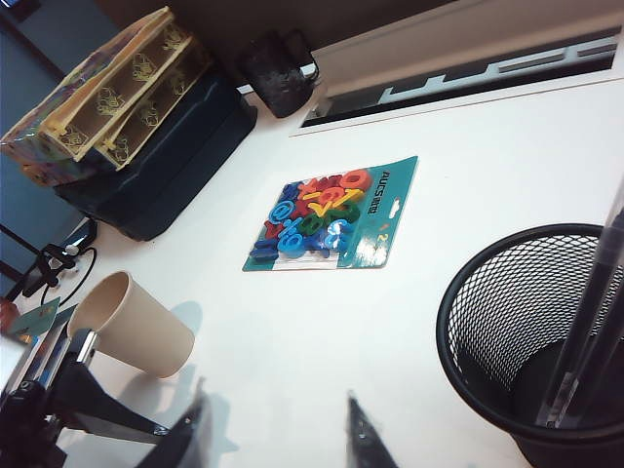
Pixel (152, 156) sits 61.8 cm from the camera.
Pixel (172, 163) sits 63.6 cm from the camera.
Pixel (563, 249) sits 19.4 cm from the camera.
